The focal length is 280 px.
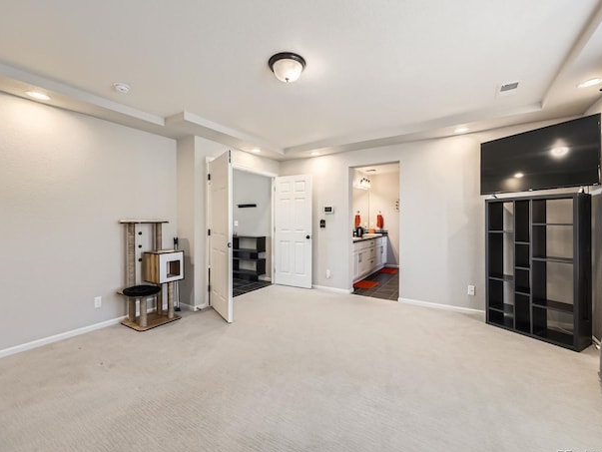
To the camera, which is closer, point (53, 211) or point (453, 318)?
point (53, 211)

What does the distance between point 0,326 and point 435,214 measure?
508 centimetres

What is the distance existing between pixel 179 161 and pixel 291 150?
6.16 feet

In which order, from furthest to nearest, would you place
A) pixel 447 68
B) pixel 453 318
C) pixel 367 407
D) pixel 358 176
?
pixel 358 176 → pixel 453 318 → pixel 447 68 → pixel 367 407

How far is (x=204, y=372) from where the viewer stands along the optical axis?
234cm

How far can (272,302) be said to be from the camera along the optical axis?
430 cm

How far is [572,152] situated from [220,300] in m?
4.29

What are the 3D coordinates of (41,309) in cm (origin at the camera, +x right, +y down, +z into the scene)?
(-265, 86, 287)

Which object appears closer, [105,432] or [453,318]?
[105,432]

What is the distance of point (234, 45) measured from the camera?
209cm

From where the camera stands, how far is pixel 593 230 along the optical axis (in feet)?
9.38

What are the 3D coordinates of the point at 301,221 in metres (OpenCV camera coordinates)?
(0.00, -0.10, 5.19)

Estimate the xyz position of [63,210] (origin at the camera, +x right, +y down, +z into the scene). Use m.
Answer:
(-2.57, -0.18, 3.03)

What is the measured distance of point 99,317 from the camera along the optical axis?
10.9 ft

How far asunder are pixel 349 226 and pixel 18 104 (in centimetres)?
433

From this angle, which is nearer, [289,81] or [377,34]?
[377,34]

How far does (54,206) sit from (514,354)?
15.9 ft

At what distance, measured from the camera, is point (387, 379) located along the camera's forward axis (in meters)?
2.24

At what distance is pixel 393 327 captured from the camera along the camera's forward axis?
10.9ft

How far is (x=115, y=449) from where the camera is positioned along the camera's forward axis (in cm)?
157

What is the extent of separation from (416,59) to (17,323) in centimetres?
436

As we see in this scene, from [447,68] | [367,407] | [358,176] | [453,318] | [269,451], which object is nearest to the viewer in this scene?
[269,451]

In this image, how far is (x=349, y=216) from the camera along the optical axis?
486 cm
